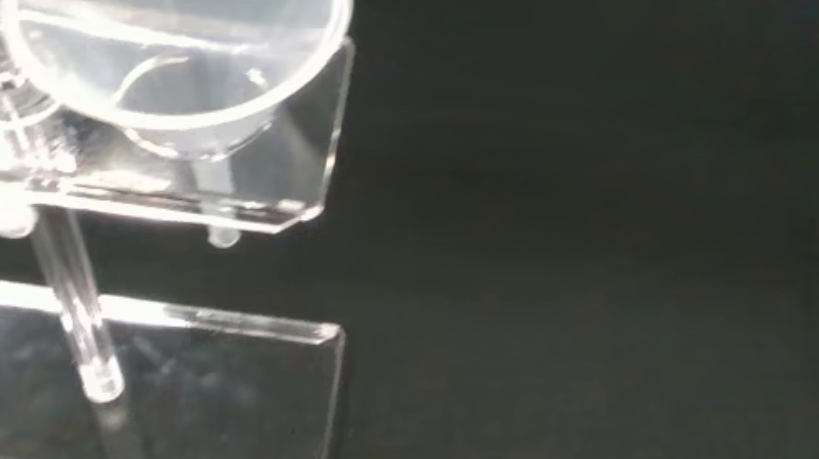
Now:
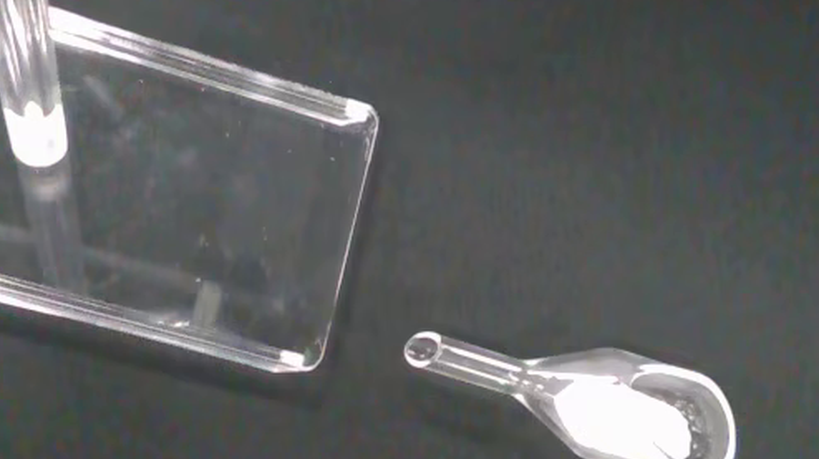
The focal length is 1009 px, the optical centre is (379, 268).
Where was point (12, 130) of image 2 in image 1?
[85, 379]
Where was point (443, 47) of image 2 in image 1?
[389, 276]
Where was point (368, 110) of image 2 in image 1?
[337, 328]
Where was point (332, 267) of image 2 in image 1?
[320, 443]
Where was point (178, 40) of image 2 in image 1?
[195, 303]
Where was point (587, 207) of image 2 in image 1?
[511, 374]
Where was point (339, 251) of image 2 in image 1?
[324, 431]
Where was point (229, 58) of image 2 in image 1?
[233, 309]
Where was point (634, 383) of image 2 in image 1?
out of view
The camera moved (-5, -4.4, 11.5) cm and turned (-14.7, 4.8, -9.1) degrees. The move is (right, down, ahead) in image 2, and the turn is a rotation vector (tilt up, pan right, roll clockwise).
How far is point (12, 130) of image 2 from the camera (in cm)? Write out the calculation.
Same point in image 1: (85, 379)
Lens distortion: small
Without the rotation = (85, 379) rotated by (14.7, -4.8, 9.1) degrees = (-7, 62)
Shift in y = 62 − 130 = -68 px
Pixels from centre = 62 − 268 = -206 px
Depth = (focal length × move down − pixels from centre × move ahead) / shift = (1009 × (-4.4) − (-206) × 11.5) / (-68) = (-4439.6 − (-2369)) / (-68) = -2070.6 / (-68) = 30.4 cm
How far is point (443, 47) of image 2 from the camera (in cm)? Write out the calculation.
Same point in image 1: (389, 276)
Lens distortion: small
Without the rotation = (389, 276) rotated by (14.7, -4.8, 9.1) degrees = (323, 7)
Shift in x = 323 − 443 = -120 px
Pixels from centre = 323 − 379 = -56 px
Depth = (focal length × move right − pixels from centre × move ahead) / shift = (1009 × (-5) − (-56) × 11.5) / (-120) = (-5045 − (-644)) / (-120) = -4401 / (-120) = 36.7 cm
